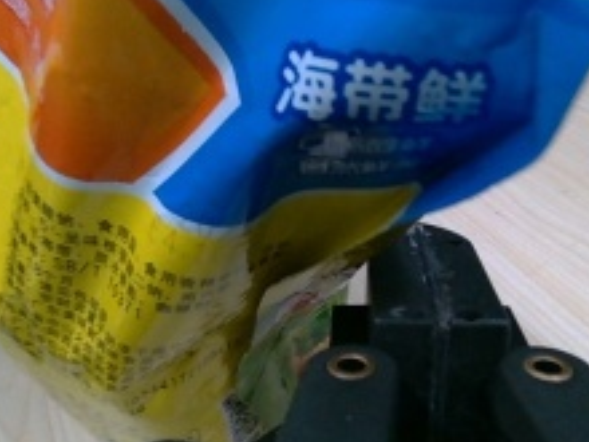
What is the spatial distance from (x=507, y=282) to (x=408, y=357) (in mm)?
250

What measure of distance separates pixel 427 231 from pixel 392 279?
28mm

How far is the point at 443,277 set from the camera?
3.44 inches

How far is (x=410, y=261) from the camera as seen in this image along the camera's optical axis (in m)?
0.093

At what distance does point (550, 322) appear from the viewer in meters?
0.283

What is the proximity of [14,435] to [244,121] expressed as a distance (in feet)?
0.837

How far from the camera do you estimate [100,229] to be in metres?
0.067

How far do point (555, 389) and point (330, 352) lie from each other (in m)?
0.027

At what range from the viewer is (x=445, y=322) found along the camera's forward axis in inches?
2.96

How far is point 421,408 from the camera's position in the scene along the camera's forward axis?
0.251ft

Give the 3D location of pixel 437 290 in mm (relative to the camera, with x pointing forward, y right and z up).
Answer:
(84, 21, -10)

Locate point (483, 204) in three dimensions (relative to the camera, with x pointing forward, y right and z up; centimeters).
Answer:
(35.7, 11.9, 1.0)

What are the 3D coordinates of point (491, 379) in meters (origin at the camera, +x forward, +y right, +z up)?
(0.071, 0.025, -0.020)

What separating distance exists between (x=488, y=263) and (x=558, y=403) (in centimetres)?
27.0

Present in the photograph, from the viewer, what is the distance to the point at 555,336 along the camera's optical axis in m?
0.276

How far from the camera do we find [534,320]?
285 mm

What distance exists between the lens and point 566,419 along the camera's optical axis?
0.190ft
